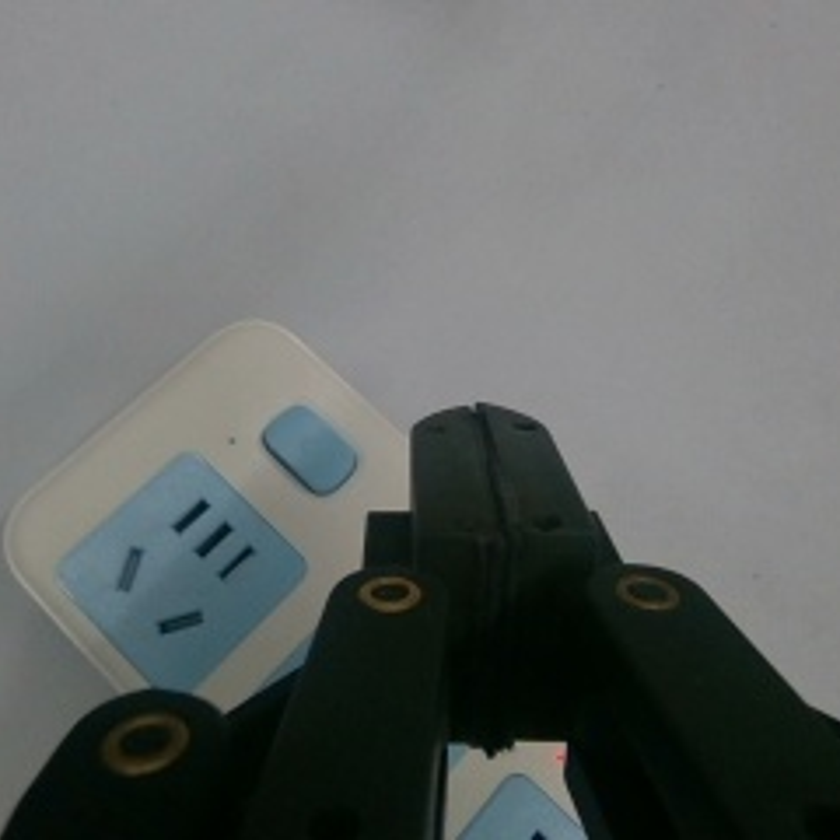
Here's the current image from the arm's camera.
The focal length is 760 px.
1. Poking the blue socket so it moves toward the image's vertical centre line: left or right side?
left
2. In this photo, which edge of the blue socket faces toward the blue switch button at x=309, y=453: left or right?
right
